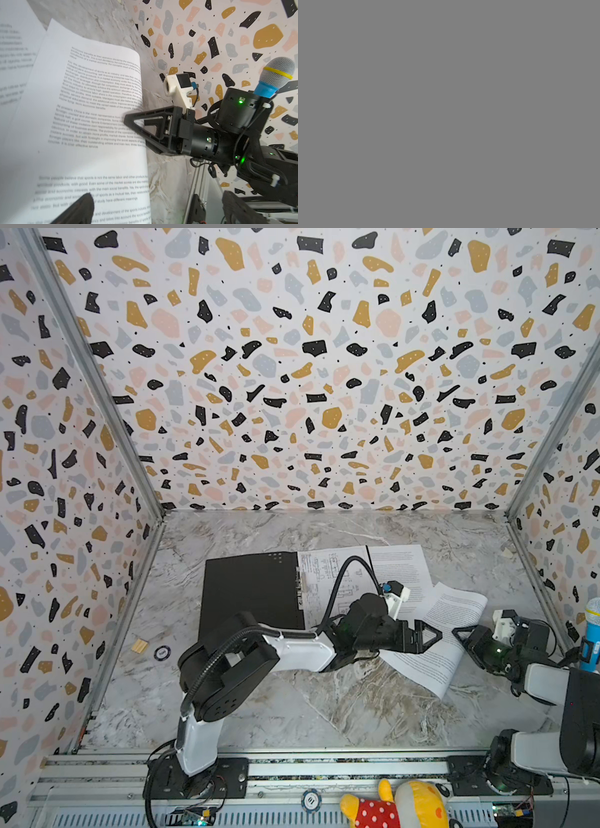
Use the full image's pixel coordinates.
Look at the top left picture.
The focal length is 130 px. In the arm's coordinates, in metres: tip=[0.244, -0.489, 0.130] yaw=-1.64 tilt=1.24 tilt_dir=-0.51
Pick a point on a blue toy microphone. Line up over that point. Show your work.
Blue toy microphone: pixel (275, 78)
Going straight down, the gripper lands at: (79, 208)
Error right in the image: about 0.192 m
Error up in the image: about 0.195 m
Image right, in the arm's axes = (cos(yaw), sin(yaw)) = (cos(-1.64), sin(-1.64)) = (-0.069, -0.998)
Image up, in the arm's axes = (-sin(yaw), cos(yaw)) = (0.998, -0.069)
Move = error right * image right + error up * image up = 0.192 * (-0.069, -0.998) + 0.195 * (0.998, -0.069) = (0.181, -0.205) m
Target = tip + move = (0.244, -0.489) + (0.181, -0.205) = (0.425, -0.694) m
Distance to move = sqrt(0.181^2 + (-0.205)^2) = 0.273 m
Lined up before moving (within 0.02 m)? 0.273 >= 0.02, so no
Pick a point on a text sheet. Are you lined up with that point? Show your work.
Text sheet: pixel (93, 103)
Going straight down, the gripper lands at: (79, 208)
Error right in the image: about -0.023 m (measured parallel to the ground, though from here the point appears right of the landing spot)
Error up in the image: about 0.124 m
Image right, in the arm's axes = (cos(yaw), sin(yaw)) = (cos(-1.64), sin(-1.64)) = (-0.069, -0.998)
Image up, in the arm's axes = (-sin(yaw), cos(yaw)) = (0.998, -0.069)
Move = error right * image right + error up * image up = -0.023 * (-0.069, -0.998) + 0.124 * (0.998, -0.069) = (0.125, 0.014) m
Target = tip + move = (0.244, -0.489) + (0.125, 0.014) = (0.369, -0.475) m
Distance to move = sqrt(0.125^2 + 0.014^2) = 0.126 m
Lined up (within 0.02 m)? 0.126 >= 0.02, so no
